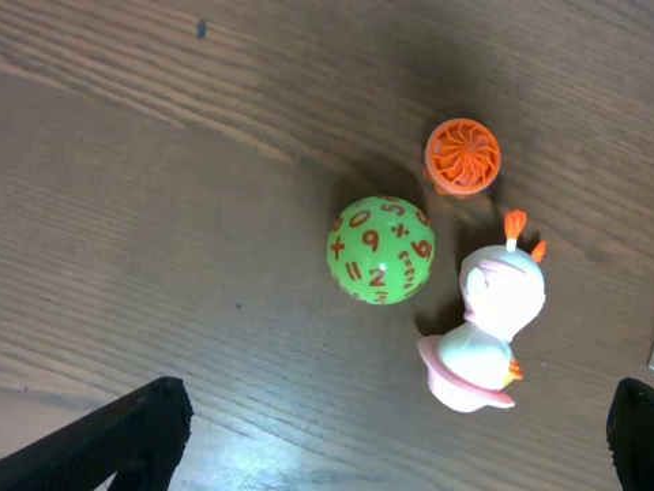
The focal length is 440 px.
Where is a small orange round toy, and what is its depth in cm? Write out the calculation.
Location: (462, 150)
Edge pixels: (462, 119), (462, 197)
Span in the image = 197 - 119 = 78 px
Actual span ≈ 5.3 cm
Distance from the camera = focal length · actual span / span in the image = 440 · 5.3 / 78 = 29.9 cm
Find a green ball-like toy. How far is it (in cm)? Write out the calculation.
Location: (380, 237)
Edge pixels: (327, 250), (433, 250)
Span in the image = 433 - 327 = 106 px
Actual span ≈ 6.1 cm
Distance from the camera = focal length · actual span / span in the image = 440 · 6.1 / 106 = 25.3 cm
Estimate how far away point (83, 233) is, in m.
0.285
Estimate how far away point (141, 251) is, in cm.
28.8
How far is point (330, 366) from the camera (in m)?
0.294
